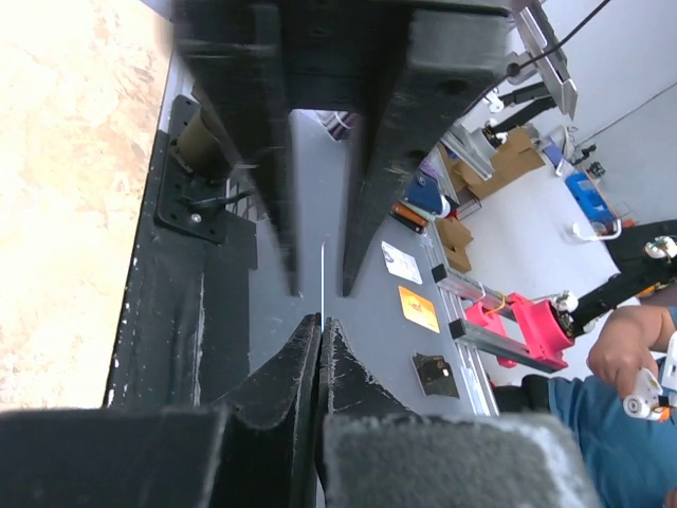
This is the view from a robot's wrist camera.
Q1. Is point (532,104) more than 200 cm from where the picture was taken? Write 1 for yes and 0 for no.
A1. 0

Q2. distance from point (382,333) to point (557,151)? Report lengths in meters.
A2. Point (382,333) and point (557,151) sit about 2.70 m from each other.

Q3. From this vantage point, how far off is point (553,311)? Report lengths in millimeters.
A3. Point (553,311) is at a depth of 877 mm.

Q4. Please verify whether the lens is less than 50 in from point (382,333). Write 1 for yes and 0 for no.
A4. 1

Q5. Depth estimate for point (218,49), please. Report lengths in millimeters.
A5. The estimated depth of point (218,49) from the camera is 83 mm.

